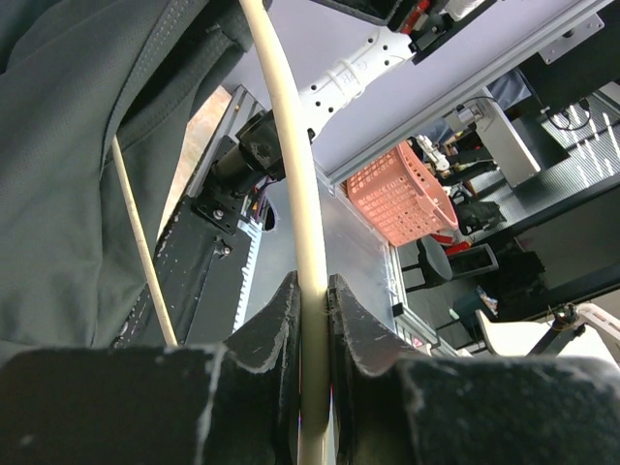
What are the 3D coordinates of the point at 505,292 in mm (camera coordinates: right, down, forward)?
(2183, 677, 4316)

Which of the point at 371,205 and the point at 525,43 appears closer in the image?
the point at 525,43

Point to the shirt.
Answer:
(68, 155)

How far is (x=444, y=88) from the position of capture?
778 millimetres

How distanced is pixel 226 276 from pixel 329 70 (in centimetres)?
30.0

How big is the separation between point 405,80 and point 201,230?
524 millimetres

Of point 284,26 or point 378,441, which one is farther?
point 284,26

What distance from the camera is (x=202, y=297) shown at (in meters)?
0.43

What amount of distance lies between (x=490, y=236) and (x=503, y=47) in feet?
13.14

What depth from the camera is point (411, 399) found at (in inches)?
1.42

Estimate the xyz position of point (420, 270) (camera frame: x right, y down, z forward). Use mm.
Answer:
(646, 230, 2307)

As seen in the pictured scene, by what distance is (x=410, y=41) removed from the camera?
0.50 m

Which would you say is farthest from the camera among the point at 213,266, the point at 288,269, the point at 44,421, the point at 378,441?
the point at 288,269

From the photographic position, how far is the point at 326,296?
0.13 meters

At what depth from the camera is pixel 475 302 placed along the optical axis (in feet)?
12.97

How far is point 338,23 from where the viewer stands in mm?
711

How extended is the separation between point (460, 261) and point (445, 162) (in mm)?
1204

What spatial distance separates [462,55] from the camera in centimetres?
72.8
